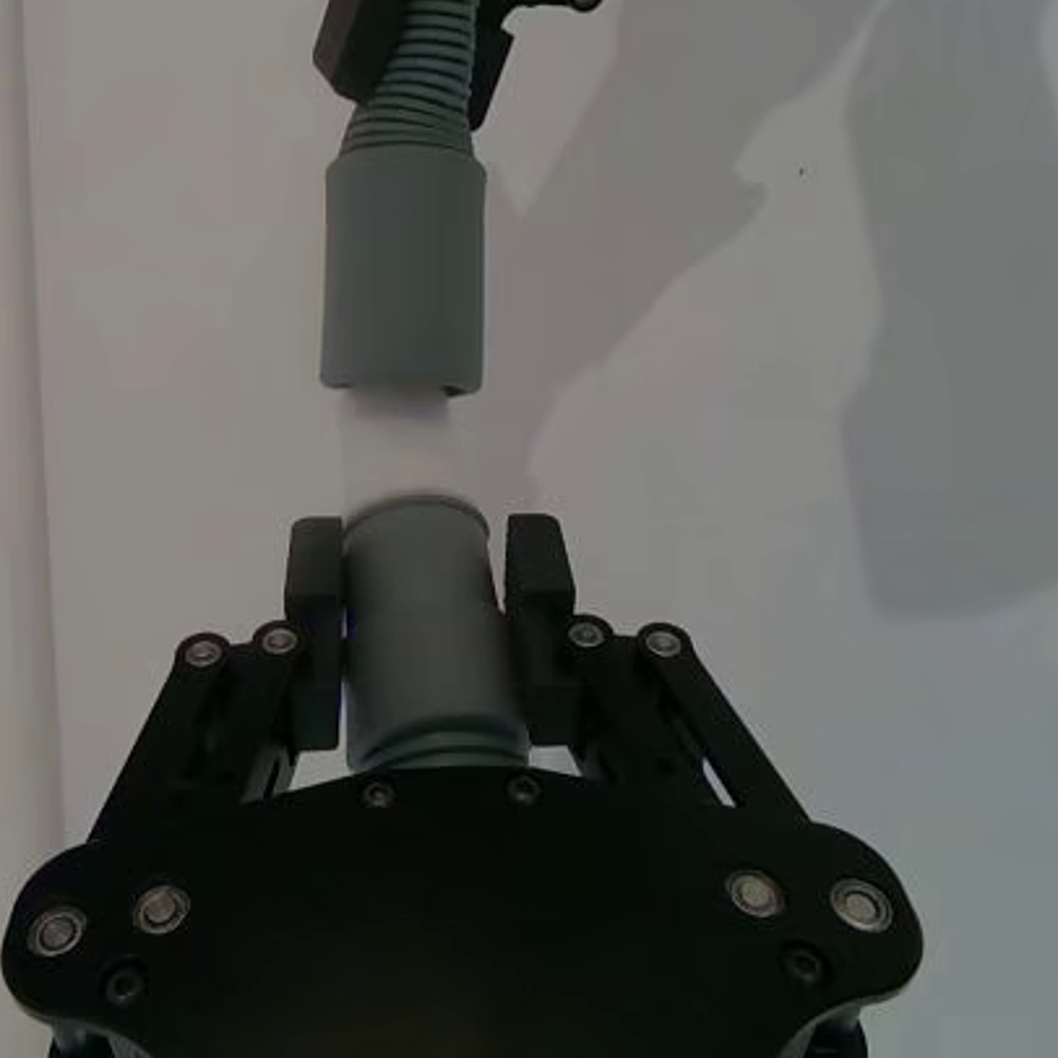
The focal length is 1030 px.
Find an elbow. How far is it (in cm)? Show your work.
Position in the image: (420, 642)
Edges: (346, 635), (500, 627)
Span in pixels = √((500 − 346)² + (635 − 627)²) = 154 px
Physical span ≈ 2.4 cm
Depth = focal length × physical span ÷ span in pixels = 1030 × 2.4 ÷ 154 = 16.1 cm
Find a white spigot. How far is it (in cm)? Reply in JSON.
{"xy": [405, 446], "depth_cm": 16.9}
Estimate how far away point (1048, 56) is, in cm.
23.0
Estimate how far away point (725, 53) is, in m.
0.27
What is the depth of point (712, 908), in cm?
10.1
